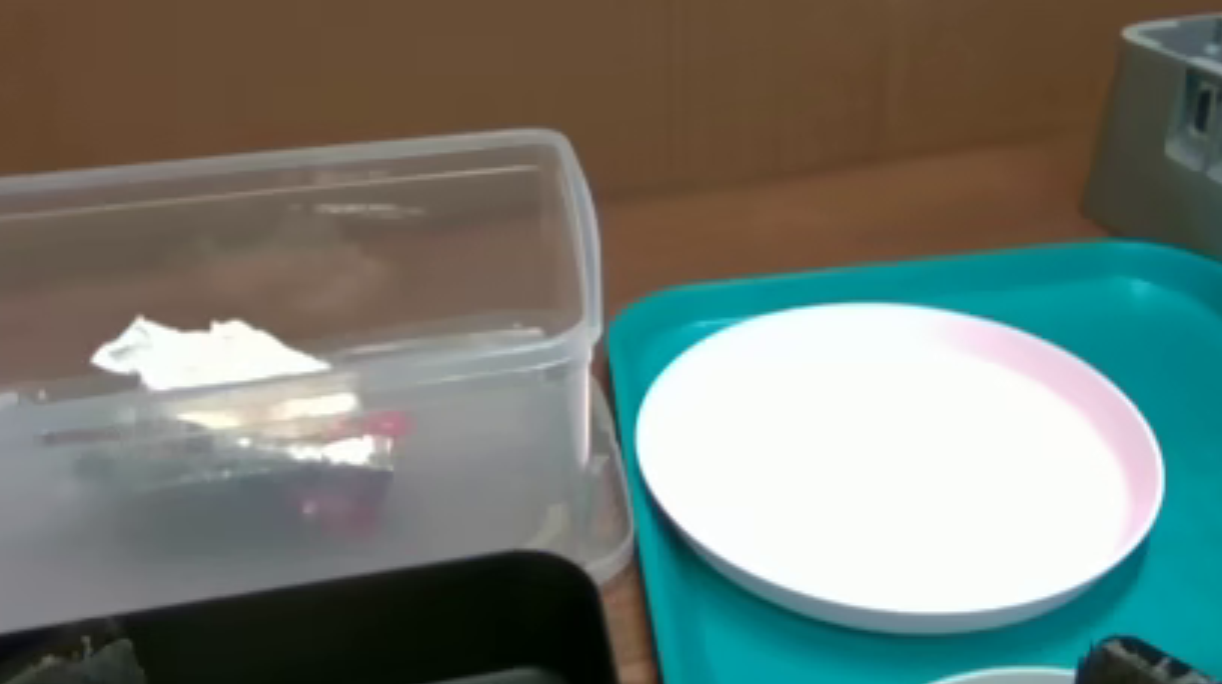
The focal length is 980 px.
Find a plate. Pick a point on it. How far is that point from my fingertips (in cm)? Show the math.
Where the fingertips would meet: at (604, 675), depth: about 9.5 cm
Plate: at (899, 463), depth: about 37.1 cm
Ahead = object depth - fingertip depth = 37.1 - 9.5 = 27.6 cm
Right of the fingertips: about 11.0 cm
Down from the fingertips: about 1.7 cm
Total distance = sqrt(ahead^2 + right^2 + down^2) = sqrt(27.6^2 + 11.0^2 + 1.7^2) = 29.8 cm
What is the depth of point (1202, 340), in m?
0.44
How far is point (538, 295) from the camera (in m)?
0.47
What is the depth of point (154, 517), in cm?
29.1
